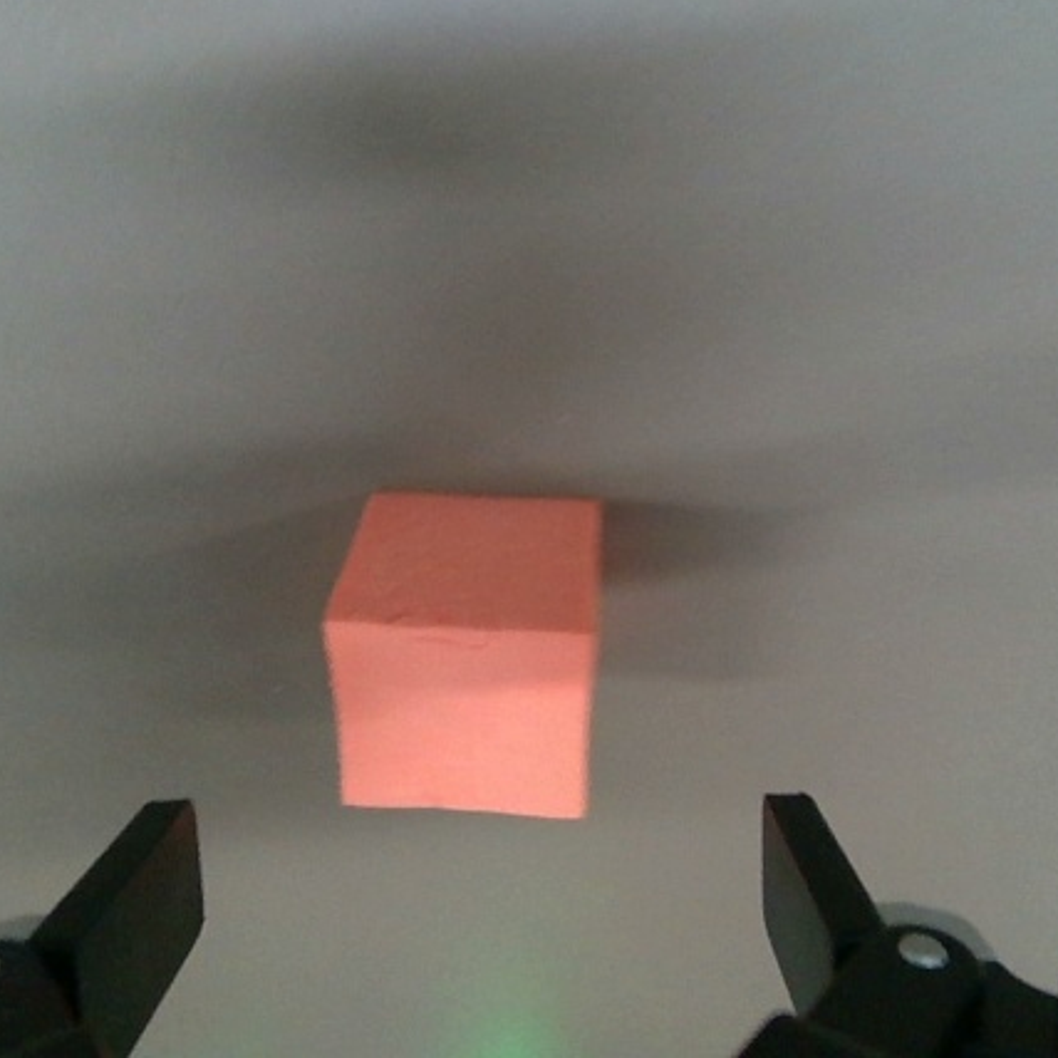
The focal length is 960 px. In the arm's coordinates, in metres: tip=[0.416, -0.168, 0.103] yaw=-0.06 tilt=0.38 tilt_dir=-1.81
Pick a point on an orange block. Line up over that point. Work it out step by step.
Orange block: pixel (467, 600)
Going straight down, the gripper lands at: (521, 560)
Error right in the image ≈ -0.012 m
Error up in the image ≈ -0.005 m
Image right, in the arm's axes = (cos(yaw), sin(yaw)) = (cos(-0.06), sin(-0.06)) = (0.998, -0.060)
Image up, in the arm's axes = (-sin(yaw), cos(yaw)) = (0.060, 0.998)
Move = error right × image right + error up × image up = -0.012 × (0.998, -0.060) + (-0.005) × (0.060, 0.998) = (-0.012, -0.004) m
Target = tip + move = (0.416, -0.168) + (-0.012, -0.004) = (0.404, -0.172) m
Length of the move = √((-0.012)² + (-0.004)²) = 0.013 m
Lined up to begin with (within 0.02 m)? 0.013 < 0.02, so yes
